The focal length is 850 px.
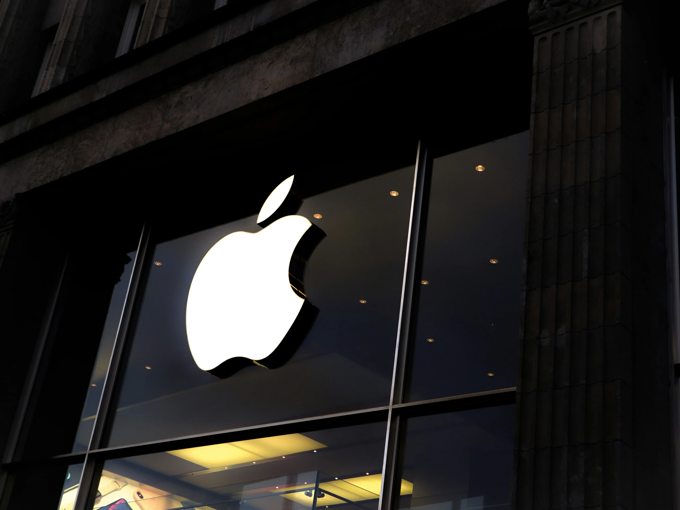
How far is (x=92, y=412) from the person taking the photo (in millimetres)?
11536

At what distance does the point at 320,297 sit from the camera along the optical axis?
386 inches

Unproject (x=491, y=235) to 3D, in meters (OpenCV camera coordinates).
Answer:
(1.57, -0.20, 8.89)

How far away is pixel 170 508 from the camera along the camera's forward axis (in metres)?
9.67

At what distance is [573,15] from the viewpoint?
26.1ft

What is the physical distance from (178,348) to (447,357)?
13.4 feet

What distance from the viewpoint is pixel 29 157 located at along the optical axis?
43.3 feet

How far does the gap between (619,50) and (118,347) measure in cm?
752

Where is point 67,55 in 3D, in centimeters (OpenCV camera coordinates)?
(-460, -336, 1442)

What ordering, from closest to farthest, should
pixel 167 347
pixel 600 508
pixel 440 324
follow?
pixel 600 508, pixel 440 324, pixel 167 347

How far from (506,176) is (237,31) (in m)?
4.35

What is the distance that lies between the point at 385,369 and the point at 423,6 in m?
3.94

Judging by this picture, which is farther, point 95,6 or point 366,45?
point 95,6

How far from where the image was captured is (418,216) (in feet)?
31.0

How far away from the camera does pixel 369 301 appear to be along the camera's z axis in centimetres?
938

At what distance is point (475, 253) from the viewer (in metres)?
8.86

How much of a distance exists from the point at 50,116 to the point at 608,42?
884cm

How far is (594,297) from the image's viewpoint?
6.42 metres

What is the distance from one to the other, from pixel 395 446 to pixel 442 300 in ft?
5.17

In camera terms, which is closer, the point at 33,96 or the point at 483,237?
the point at 483,237

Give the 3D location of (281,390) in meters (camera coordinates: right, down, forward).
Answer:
(-0.65, 1.51, 9.56)

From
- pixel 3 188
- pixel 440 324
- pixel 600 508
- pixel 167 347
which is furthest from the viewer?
pixel 3 188

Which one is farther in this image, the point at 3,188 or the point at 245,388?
the point at 3,188
